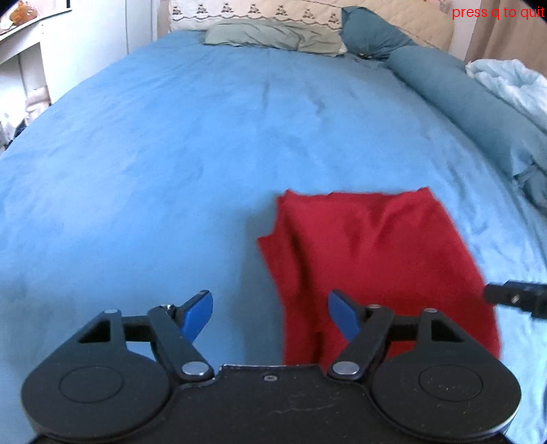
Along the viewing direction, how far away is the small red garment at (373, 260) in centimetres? Roughly 22.1 centimeters.
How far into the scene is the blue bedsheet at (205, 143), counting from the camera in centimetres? 33.4 centimeters.
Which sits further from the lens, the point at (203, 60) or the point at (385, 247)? My answer is the point at (203, 60).
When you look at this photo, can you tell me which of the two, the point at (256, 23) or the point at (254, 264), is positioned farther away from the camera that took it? The point at (256, 23) lies farther out.
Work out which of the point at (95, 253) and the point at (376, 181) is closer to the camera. It looks like the point at (95, 253) is nearer.
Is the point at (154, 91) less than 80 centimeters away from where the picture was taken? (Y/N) Y.
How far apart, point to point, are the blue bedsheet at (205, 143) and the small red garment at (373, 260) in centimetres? About 26.8 centimeters, straight-line.
